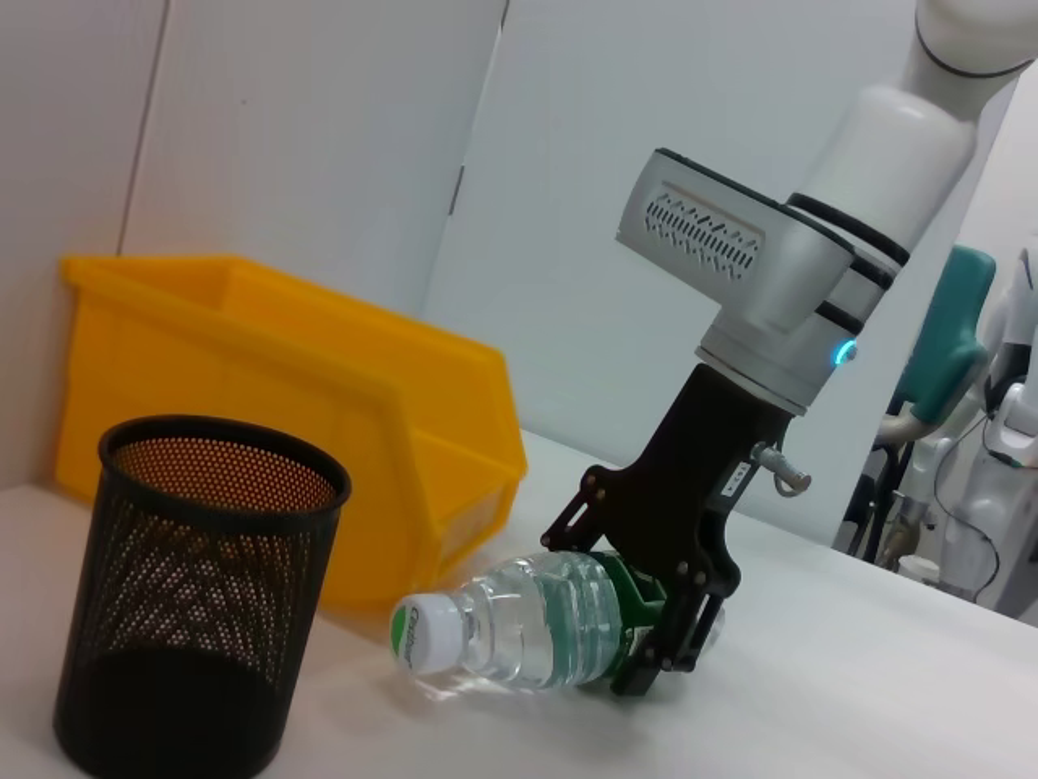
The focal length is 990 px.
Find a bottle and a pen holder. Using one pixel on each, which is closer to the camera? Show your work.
Bottle: pixel (519, 624), depth ≈ 42.3 cm
Pen holder: pixel (187, 602), depth ≈ 31.3 cm
Compare the depths: 31.3 < 42.3
Closer to the camera: pen holder
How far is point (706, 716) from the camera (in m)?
0.479
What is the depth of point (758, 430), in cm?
43.9
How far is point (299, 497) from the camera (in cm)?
36.9
